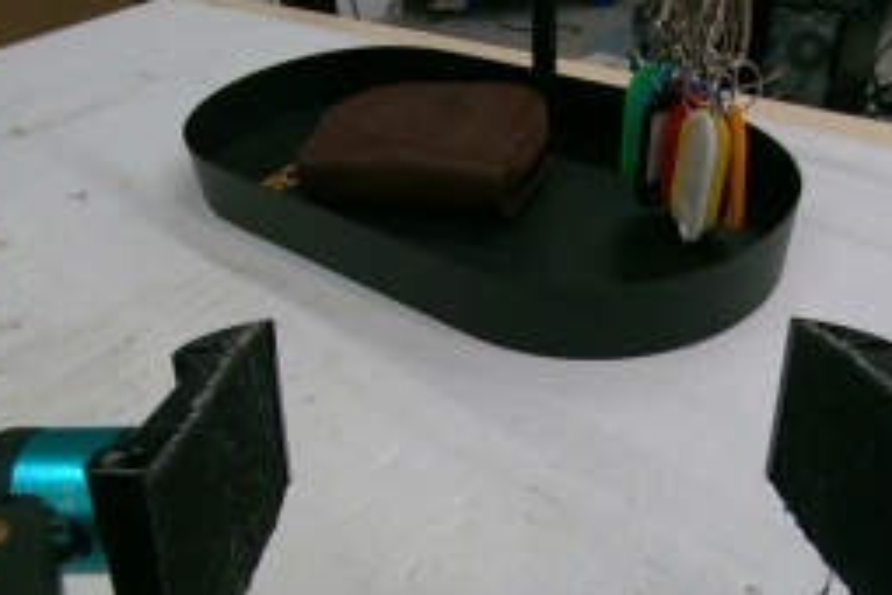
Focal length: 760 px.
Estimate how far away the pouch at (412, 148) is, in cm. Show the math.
Physical size ≈ 10.9 cm
Edge pixels: (302, 148), (547, 148)
Apparent size = 547 − 302 = 245 px
Depth = focal length × physical size / apparent size = 760 × 10.9 / 245 = 33.8 cm
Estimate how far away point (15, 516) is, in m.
0.073
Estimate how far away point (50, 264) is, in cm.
33.5
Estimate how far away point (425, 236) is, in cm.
32.5
